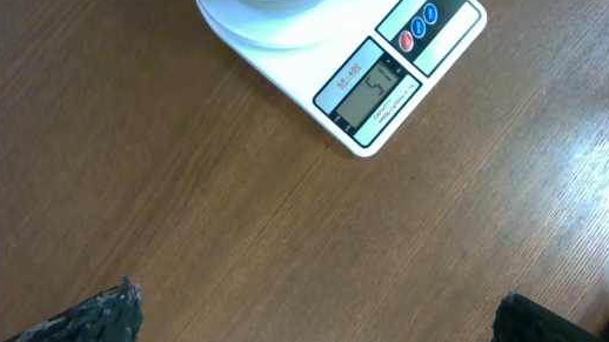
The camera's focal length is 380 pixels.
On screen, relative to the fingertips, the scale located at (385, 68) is higher.
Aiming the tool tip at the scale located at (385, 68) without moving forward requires 4.6 cm to the right and 1.8 cm up.
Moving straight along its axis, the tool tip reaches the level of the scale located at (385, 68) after 22.6 cm.
